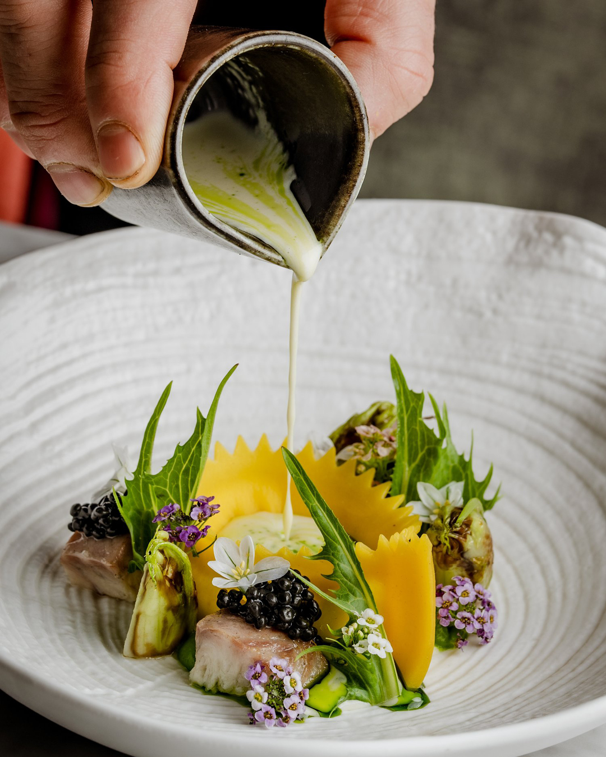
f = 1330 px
1. For the serrated green leaf near (348, 586), is its width over 30 millimeters?
no
2. Give me a length estimate for the serrated green leaf near (348, 586). Measure in mm.
77 millimeters
3. Work out how long the fish fillet piece near (246, 651) is. Measure in mm.
37 millimeters
4. What's the biggest dimension of the black caviar near (276, 607) (mm)?
29 millimeters
